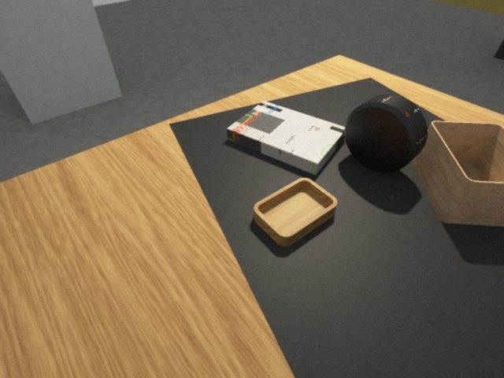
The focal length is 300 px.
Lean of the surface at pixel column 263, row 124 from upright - 90 degrees
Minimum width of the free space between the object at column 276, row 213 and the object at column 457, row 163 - 106 millimeters
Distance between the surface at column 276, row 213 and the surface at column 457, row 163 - 179 millimeters
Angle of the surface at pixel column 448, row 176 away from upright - 0 degrees
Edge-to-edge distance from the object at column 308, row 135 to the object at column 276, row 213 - 26 millimeters
